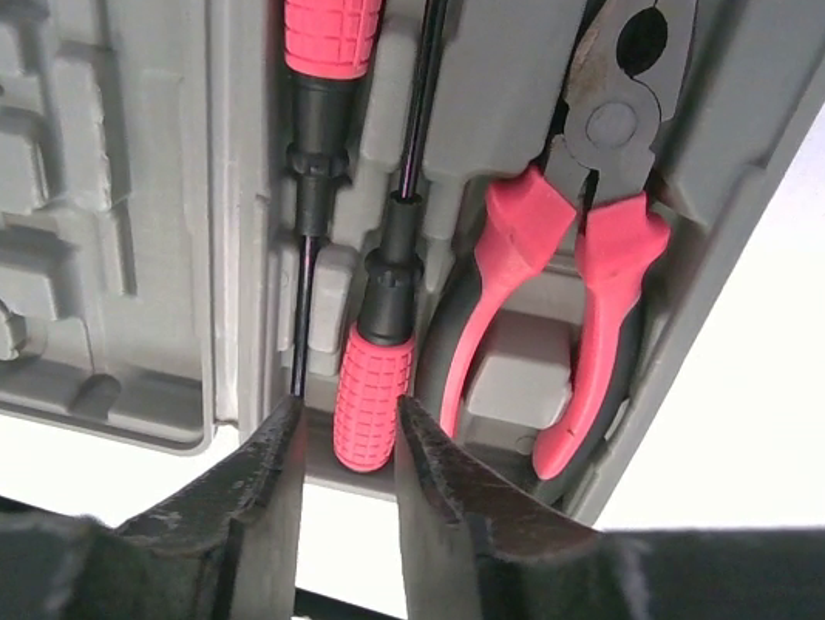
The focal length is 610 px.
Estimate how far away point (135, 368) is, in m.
0.220
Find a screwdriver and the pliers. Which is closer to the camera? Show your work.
Screwdriver: at (374, 376), depth ≈ 17.9 cm
Pliers: at (624, 76), depth ≈ 12.6 cm
Comparison: 12.6 < 17.9
Answer: pliers
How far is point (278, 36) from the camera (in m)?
0.136
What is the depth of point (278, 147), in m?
0.150
